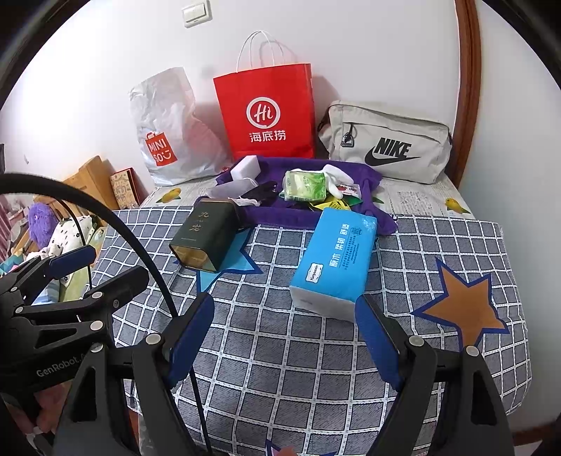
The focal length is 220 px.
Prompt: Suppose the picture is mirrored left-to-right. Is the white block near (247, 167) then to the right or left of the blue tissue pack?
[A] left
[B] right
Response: [B]

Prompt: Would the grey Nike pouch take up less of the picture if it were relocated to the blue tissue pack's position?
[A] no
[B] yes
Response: [A]

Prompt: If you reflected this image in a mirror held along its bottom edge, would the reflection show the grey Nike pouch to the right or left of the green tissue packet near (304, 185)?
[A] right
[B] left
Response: [A]

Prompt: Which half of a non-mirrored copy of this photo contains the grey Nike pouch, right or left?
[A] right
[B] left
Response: [A]

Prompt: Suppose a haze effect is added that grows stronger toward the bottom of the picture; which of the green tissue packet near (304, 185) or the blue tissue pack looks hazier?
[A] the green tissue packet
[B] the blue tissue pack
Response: [B]

